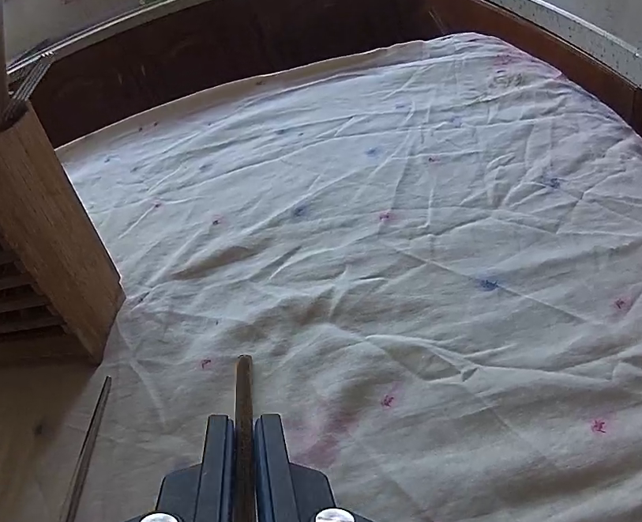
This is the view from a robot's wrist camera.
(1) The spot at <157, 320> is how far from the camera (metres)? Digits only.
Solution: 0.263
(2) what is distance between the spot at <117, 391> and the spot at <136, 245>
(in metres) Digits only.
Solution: 0.129
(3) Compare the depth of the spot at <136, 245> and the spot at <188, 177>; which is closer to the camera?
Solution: spot at <136, 245>
